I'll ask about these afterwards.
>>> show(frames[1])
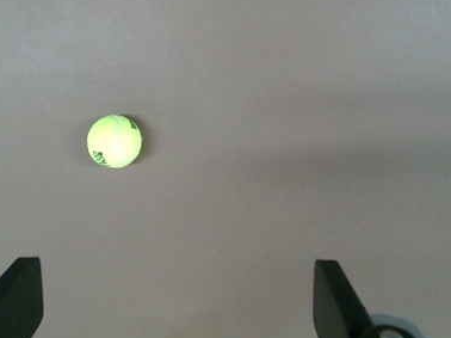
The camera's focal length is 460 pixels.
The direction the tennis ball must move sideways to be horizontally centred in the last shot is right.
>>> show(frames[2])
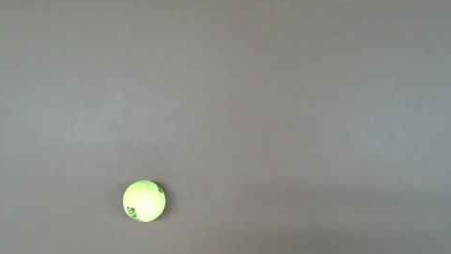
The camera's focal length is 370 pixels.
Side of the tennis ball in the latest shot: left.
